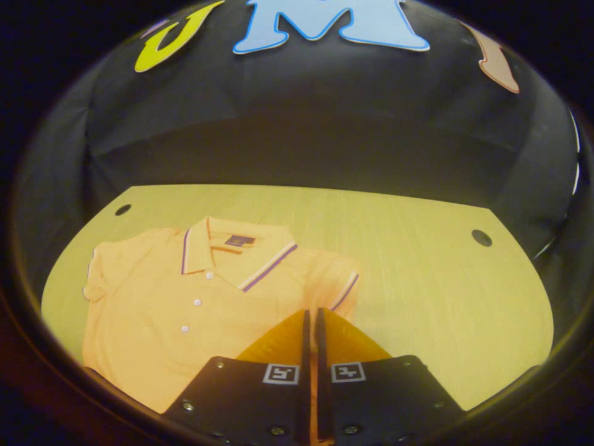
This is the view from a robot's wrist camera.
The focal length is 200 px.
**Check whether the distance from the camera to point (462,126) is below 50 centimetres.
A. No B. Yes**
B.

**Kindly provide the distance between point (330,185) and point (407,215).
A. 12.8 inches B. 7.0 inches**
B.

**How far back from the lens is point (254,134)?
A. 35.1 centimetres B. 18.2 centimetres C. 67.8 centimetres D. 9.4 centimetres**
A.

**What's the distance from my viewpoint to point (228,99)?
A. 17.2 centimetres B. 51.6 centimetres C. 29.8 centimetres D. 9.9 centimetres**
C.

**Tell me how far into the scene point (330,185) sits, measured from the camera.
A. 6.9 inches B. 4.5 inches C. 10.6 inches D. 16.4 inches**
D.

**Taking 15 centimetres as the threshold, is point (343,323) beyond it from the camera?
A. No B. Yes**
A.

